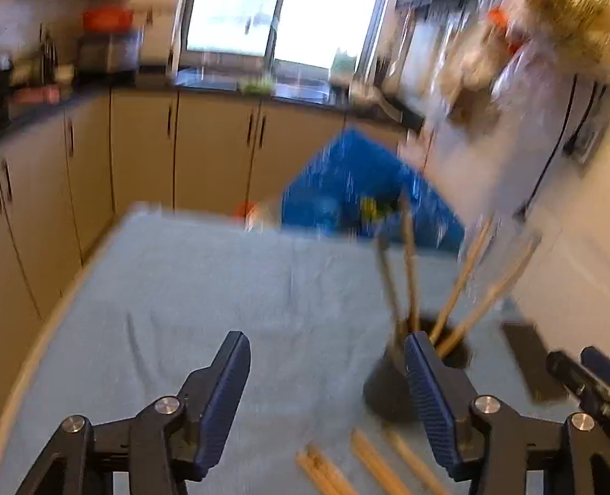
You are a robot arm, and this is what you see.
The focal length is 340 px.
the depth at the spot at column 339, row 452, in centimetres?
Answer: 28.3
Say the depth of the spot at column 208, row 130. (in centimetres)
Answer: 138.9
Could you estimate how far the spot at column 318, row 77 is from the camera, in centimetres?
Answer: 180.0
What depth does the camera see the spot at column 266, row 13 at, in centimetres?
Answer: 162.6
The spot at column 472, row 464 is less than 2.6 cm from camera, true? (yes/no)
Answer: No.
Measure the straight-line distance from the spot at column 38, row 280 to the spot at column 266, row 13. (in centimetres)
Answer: 178.4
